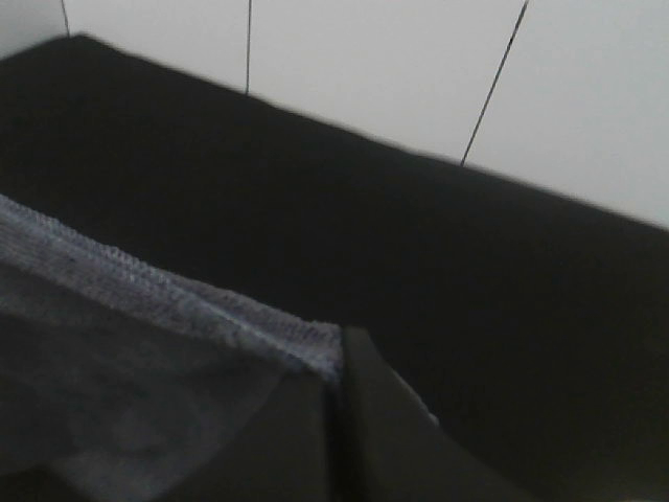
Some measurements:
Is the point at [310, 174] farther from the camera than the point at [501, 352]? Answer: yes
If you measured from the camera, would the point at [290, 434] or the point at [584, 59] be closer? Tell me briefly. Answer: The point at [290, 434], I think.
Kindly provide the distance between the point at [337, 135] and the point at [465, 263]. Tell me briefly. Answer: Roughly 0.311 m.
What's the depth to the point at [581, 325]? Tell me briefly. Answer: 0.607 m from the camera.
